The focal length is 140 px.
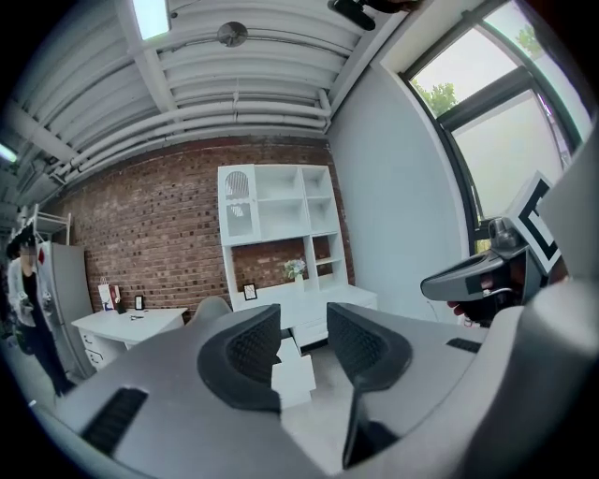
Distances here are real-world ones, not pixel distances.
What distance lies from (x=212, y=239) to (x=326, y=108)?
1.81 meters

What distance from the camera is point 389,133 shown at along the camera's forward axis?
910 millimetres

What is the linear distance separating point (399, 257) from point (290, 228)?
1008 millimetres

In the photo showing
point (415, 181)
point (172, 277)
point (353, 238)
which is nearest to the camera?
point (415, 181)

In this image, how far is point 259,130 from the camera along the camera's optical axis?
4.510ft

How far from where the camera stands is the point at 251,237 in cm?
101.7

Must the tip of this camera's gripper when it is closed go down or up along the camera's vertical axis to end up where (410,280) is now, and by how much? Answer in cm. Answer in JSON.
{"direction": "down", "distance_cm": 29.5}

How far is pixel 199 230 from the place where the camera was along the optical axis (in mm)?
1168

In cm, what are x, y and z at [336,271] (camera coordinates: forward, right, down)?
(136.6, 34.4, 35.0)

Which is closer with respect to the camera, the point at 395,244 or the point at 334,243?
the point at 395,244

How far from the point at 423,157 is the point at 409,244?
2.134 ft

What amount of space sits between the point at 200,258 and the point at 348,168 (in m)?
1.81

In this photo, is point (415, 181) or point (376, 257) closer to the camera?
point (415, 181)

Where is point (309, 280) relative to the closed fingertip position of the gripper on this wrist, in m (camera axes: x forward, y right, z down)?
(1.249, 0.064, 0.377)

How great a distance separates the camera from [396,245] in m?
1.06

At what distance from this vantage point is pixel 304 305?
0.95m

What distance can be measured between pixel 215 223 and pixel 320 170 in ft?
3.75

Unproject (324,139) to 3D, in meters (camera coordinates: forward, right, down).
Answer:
(1.712, 0.306, -1.338)

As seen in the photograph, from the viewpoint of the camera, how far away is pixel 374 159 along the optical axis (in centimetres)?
112.3

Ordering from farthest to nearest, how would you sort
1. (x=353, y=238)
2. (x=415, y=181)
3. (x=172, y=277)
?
1. (x=353, y=238)
2. (x=172, y=277)
3. (x=415, y=181)

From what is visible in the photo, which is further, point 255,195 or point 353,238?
point 353,238

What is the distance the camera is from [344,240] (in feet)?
5.39

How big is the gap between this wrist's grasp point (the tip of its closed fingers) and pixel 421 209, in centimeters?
112.7

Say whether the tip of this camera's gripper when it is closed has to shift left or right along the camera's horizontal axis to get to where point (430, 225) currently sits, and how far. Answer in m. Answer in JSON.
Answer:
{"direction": "right", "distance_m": 0.874}

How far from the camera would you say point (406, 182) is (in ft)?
2.93

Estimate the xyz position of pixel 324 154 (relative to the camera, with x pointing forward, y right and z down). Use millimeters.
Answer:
(1674, 289, -1067)

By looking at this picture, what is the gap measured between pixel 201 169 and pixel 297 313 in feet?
5.25
